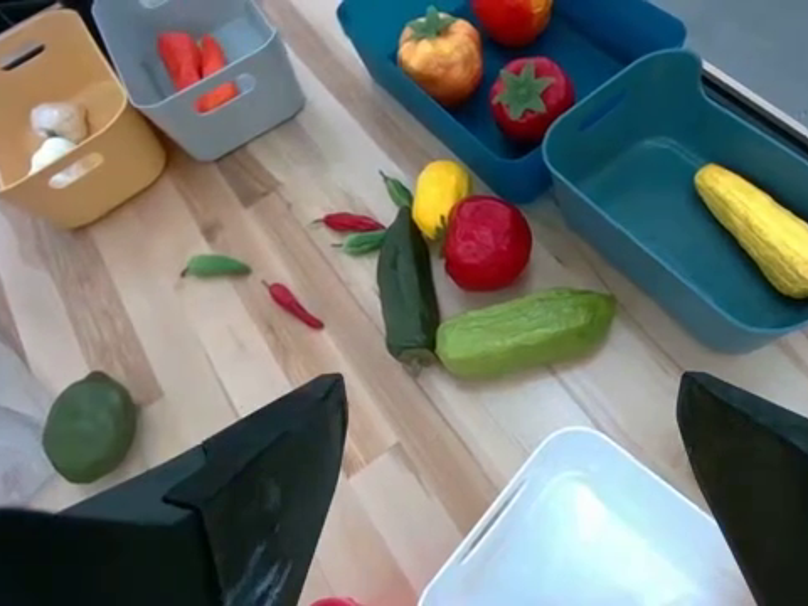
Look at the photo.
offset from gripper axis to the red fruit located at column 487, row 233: Right by 0.4 cm / down by 2.9 cm.
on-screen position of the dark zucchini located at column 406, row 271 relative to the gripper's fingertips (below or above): Above.
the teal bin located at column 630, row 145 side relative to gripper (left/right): Right.
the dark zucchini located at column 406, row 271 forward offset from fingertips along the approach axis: 29.6 cm.
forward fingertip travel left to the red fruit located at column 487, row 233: 27.3 cm.
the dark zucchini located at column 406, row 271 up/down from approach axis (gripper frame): Down by 6.3 cm.
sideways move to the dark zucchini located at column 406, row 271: Left by 5.5 cm.
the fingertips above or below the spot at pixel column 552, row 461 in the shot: Above.
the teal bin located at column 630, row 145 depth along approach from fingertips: 36.9 cm.
